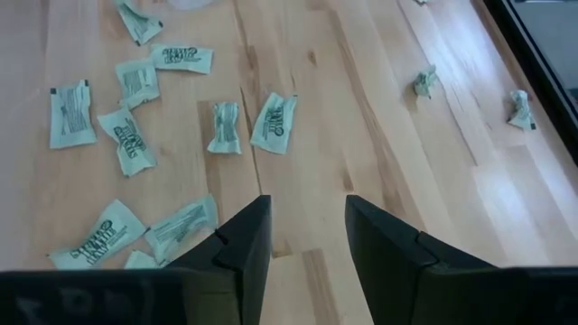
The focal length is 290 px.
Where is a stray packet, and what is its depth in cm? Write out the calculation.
Position in the image: (173, 57)
Opposite edges: (151, 55), (212, 61)
Span in the image = √((212 - 151)² + (61 - 55)²) = 61 px
Actual span ≈ 5.9 cm
Depth = focal length × actual span / span in the image = 290 × 5.9 / 61 = 28.0 cm
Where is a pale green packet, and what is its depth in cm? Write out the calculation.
Position in the image: (73, 134)
Opposite edges: (52, 117), (88, 111)
Span in the image = √((88 - 52)² + (117 - 111)²) = 36 px
Actual span ≈ 3.0 cm
Depth = focal length × actual span / span in the image = 290 × 3.0 / 36 = 24.2 cm
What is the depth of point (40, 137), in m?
0.244
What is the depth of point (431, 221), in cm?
27.6
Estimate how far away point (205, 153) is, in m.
0.263
